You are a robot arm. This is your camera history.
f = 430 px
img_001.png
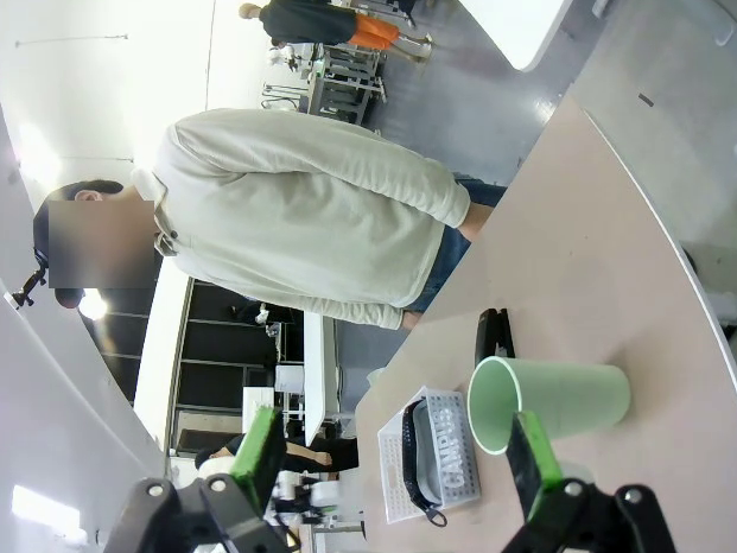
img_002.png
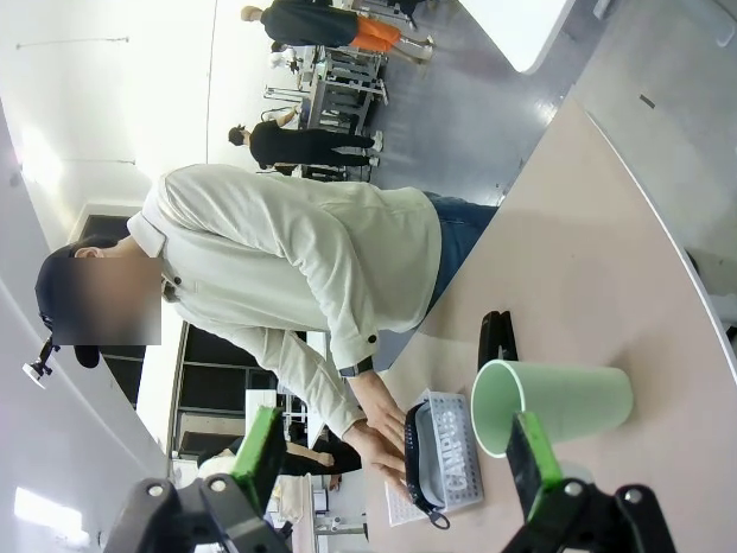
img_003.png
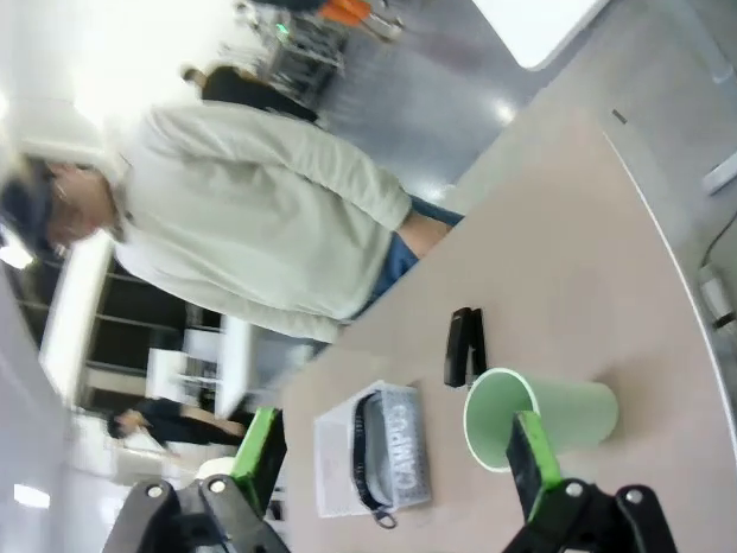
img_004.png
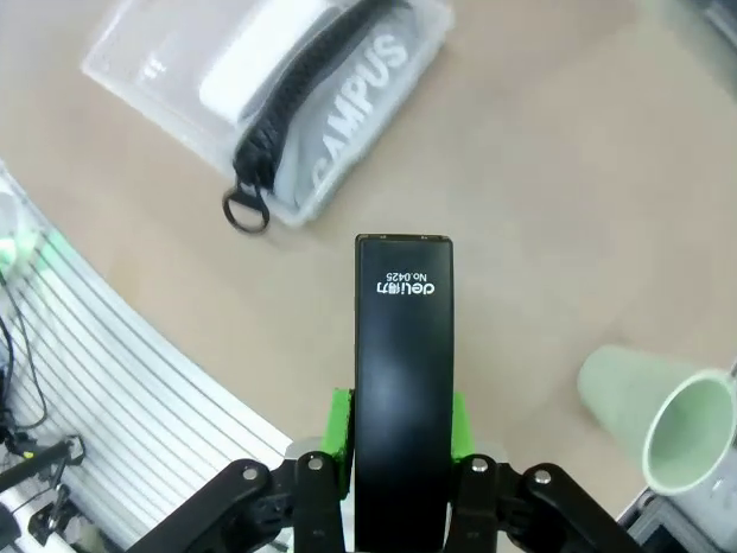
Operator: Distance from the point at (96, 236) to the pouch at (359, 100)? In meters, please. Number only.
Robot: 0.32
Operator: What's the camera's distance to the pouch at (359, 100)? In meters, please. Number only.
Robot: 0.33
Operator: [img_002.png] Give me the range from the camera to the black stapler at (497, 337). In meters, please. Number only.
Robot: 0.59
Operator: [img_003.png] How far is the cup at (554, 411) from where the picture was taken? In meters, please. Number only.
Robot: 0.31
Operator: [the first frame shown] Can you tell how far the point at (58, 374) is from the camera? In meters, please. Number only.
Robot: 2.28
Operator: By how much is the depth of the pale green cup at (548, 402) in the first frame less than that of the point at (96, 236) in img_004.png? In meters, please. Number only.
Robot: 0.08
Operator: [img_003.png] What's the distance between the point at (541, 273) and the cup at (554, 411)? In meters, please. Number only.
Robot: 0.25
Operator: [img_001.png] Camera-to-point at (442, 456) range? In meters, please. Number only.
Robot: 0.63
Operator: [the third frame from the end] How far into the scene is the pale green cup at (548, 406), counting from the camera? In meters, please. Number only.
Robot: 0.32
